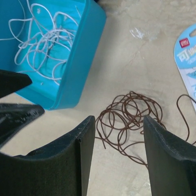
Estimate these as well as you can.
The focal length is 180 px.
**Question:** Should the jaws be shifted right to match up with the teal tray at (75, 78)? Format: JSON
**Answer:** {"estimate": false}

**Question:** how far till the fingertips are even with the teal tray at (75, 78)
Measure in millimetres. Format: JSON
**Answer:** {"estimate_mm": 122}

